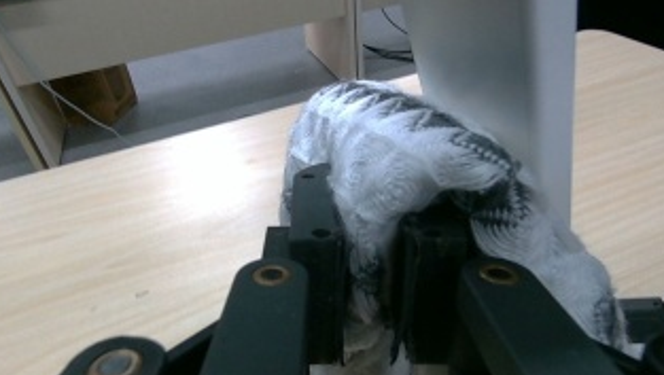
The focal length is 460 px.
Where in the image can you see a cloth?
[402,157]

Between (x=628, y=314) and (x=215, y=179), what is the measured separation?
12.56 inches

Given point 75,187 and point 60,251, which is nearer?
point 60,251

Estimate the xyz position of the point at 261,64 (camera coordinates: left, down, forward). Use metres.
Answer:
(0.345, -0.606, 2.236)

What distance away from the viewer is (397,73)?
200.6cm

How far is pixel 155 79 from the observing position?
7.172ft

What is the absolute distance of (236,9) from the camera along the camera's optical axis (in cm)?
154.1

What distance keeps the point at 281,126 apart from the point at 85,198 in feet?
0.646

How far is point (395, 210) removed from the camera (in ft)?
0.270

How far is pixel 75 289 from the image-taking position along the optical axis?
324mm

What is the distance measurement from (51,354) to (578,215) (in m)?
0.371

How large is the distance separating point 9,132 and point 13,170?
1.086 ft

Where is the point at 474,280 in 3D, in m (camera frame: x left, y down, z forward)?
(-0.021, 0.014, 0.069)

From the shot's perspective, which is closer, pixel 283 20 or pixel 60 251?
pixel 60 251

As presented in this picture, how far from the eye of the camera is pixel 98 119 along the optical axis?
183.9 centimetres

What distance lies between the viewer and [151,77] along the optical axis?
2.218 metres

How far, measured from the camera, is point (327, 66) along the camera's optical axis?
2.097m

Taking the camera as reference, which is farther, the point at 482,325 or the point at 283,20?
the point at 283,20
